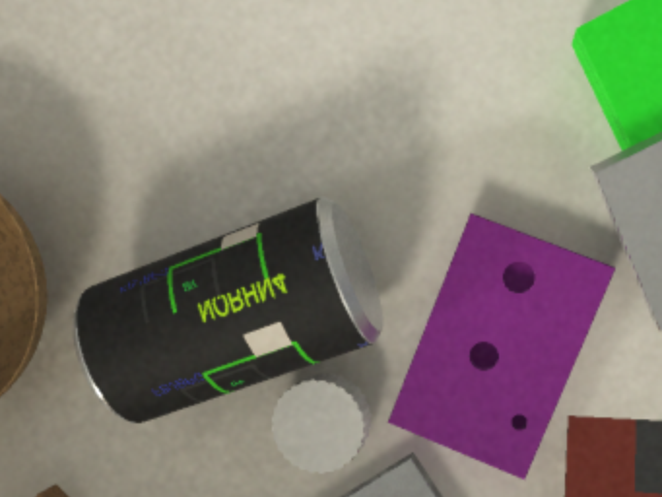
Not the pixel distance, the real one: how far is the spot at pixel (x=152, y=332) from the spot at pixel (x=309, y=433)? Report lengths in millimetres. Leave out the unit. 87
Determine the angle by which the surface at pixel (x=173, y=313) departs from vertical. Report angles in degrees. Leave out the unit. 78
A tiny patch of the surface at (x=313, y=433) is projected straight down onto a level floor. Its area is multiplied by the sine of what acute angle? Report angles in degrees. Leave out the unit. 90
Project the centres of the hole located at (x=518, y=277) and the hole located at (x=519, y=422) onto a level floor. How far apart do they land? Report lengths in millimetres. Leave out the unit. 64
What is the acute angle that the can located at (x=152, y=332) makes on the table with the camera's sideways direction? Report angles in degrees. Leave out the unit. 20
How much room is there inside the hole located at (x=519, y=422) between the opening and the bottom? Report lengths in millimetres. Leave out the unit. 7
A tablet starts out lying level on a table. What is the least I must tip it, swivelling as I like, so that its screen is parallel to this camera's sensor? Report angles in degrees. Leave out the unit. 12
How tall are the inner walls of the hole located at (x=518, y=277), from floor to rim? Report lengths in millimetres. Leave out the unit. 7
